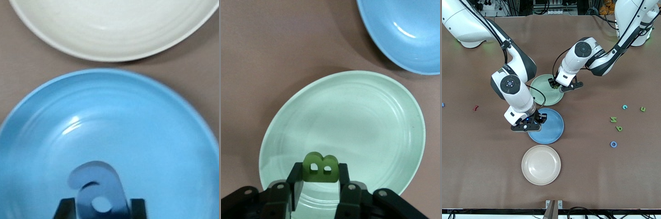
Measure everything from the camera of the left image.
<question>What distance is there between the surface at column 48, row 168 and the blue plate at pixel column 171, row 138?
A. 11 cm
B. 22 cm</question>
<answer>A.</answer>
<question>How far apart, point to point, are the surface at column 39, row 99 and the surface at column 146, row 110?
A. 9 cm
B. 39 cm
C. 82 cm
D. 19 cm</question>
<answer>A.</answer>
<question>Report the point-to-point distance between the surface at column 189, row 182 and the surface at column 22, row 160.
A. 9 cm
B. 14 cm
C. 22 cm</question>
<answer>B.</answer>
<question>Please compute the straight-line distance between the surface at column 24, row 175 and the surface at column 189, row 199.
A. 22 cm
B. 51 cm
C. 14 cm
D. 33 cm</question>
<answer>C.</answer>
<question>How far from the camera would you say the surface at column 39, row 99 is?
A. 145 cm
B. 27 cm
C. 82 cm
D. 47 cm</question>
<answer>B.</answer>
